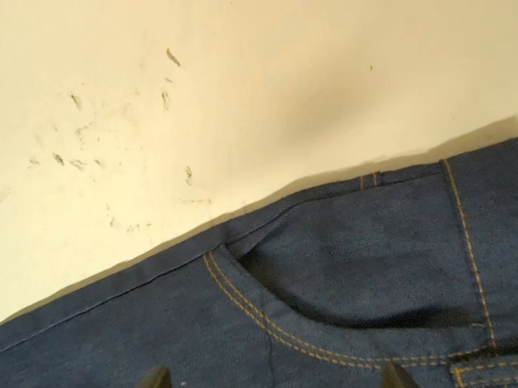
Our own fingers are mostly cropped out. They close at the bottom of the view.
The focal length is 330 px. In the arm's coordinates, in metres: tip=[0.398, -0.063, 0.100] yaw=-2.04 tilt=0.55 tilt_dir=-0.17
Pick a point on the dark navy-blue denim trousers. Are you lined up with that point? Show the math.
Dark navy-blue denim trousers: at (429, 267)
Going straight down, the gripper lands at: (294, 317)
Offset right in the picture: about 0.065 m
Offset up in the picture: about 0.023 m
Picture right, in the arm's axes = (cos(yaw), sin(yaw)) = (cos(-2.04), sin(-2.04)) = (-0.452, -0.892)
Picture up, in the arm's axes = (-sin(yaw), cos(yaw)) = (0.892, -0.452)
Move = offset right * picture right + offset up * picture up = 0.065 * (-0.452, -0.892) + 0.023 * (0.892, -0.452) = (-0.009, -0.068) m
Target = tip + move = (0.398, -0.063) + (-0.009, -0.068) = (0.389, -0.131) m
Length of the move = sqrt((-0.009)^2 + (-0.068)^2) = 0.069 m
Lined up (within 0.02 m)? 0.069 >= 0.02, so no
